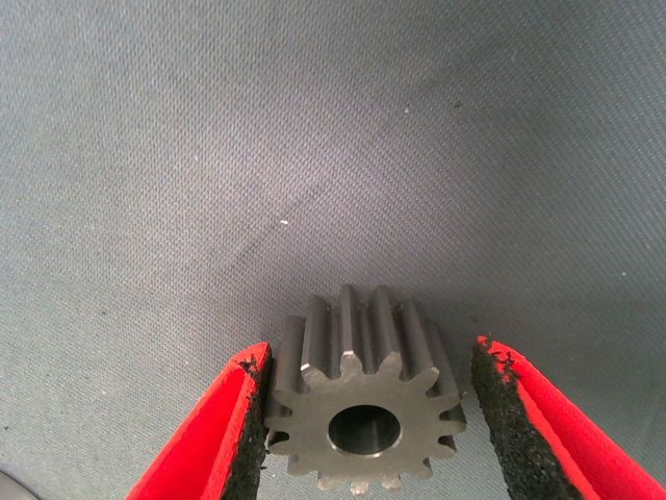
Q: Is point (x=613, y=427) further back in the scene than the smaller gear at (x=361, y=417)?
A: Yes
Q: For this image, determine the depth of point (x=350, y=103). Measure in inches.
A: The depth is 3.2 inches.
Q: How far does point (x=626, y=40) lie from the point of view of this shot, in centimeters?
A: Estimated at 7.6 centimeters.
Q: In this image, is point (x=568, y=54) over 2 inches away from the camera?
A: Yes
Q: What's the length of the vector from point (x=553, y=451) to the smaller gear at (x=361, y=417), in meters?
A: Estimated: 0.040 meters.
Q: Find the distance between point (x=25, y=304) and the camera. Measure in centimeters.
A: Roughly 10.0 centimeters.
